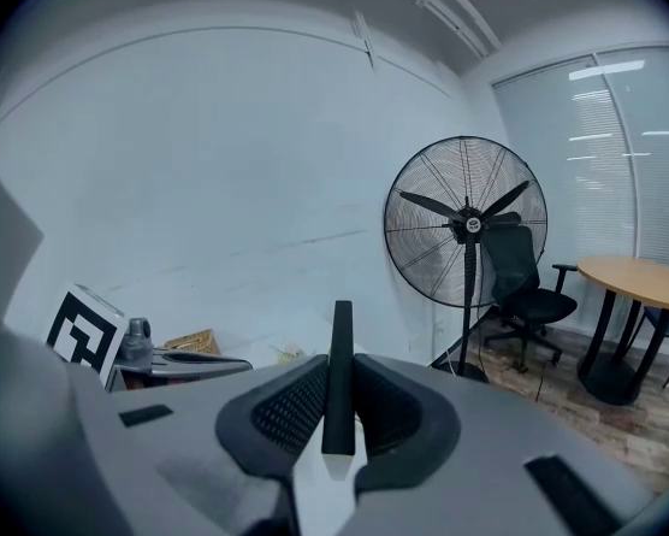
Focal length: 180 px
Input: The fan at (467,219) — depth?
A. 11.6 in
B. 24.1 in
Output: B
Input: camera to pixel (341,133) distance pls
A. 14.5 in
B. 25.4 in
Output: B
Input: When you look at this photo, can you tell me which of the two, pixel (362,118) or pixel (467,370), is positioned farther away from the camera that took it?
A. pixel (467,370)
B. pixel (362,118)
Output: A
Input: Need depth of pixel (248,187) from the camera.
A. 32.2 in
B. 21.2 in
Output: B
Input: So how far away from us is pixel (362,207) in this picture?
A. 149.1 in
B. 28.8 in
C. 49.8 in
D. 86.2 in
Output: B
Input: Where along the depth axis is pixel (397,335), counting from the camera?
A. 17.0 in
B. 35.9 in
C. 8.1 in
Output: B
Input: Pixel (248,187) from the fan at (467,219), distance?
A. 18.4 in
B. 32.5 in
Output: B
